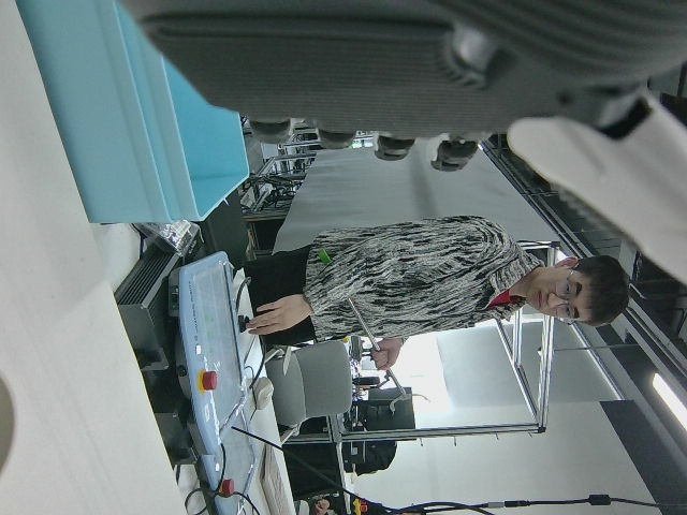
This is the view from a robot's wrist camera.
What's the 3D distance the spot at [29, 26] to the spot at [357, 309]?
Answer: About 1356 mm
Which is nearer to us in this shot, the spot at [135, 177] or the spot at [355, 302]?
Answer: The spot at [135, 177]
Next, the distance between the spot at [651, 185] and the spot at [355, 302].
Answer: About 1603 mm
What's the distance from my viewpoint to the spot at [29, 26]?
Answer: About 464 mm
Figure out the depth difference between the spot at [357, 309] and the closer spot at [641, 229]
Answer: About 1589 mm
